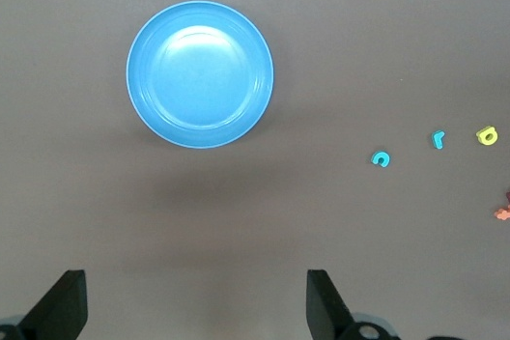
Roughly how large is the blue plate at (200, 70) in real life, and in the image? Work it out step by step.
True size: about 19.6 cm
Edge pixels: (199, 1), (199, 148)
Size in pixels = 148 - 1 = 147 px
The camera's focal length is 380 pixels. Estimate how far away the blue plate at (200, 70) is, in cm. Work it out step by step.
Distance = focal length * true size / size in pixels = 380 * 19.6 / 147 = 50.7 cm
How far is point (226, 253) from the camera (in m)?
0.592
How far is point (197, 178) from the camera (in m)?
0.560
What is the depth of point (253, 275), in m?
0.602
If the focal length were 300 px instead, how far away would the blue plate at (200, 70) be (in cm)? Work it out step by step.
Distance = focal length * true size / size in pixels = 300 * 19.6 / 147 = 40.0 cm
